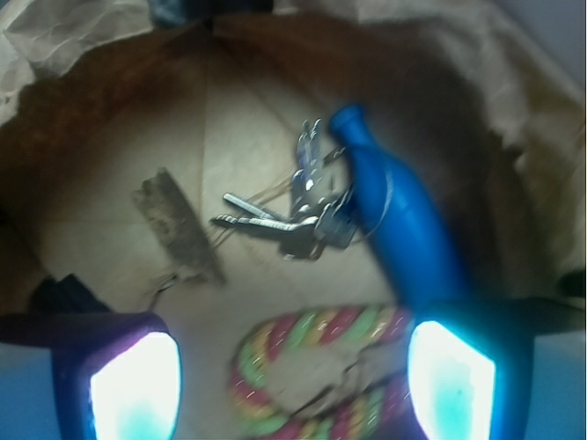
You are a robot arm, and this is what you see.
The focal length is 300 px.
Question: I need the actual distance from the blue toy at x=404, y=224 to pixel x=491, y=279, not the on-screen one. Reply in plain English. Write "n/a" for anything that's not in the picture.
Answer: roughly 2.0 inches

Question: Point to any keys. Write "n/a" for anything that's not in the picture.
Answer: x=293, y=215

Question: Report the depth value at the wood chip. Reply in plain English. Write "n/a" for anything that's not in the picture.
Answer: 5.7 inches or so.

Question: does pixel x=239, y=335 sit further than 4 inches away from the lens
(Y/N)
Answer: Y

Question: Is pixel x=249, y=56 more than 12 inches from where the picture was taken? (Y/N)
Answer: N

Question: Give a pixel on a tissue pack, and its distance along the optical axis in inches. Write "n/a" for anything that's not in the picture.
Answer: n/a

